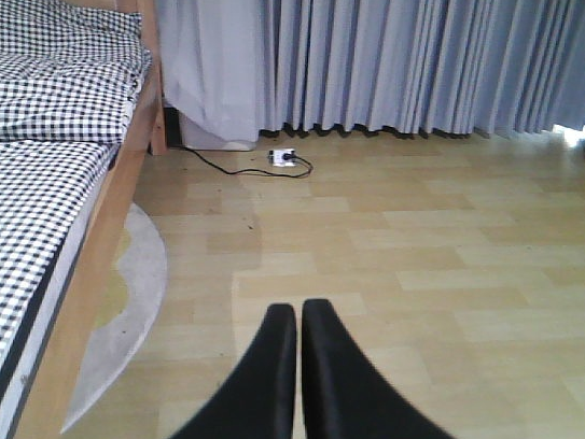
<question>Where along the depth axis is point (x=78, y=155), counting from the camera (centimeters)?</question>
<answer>119.3 centimeters</answer>
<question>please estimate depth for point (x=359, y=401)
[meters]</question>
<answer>0.079 meters</answer>
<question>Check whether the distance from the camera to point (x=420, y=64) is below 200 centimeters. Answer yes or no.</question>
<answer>No</answer>
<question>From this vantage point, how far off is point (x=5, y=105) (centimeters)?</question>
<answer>122.6 centimeters</answer>
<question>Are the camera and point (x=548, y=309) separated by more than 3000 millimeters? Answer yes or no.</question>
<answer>No</answer>
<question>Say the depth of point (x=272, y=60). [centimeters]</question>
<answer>236.6 centimeters</answer>
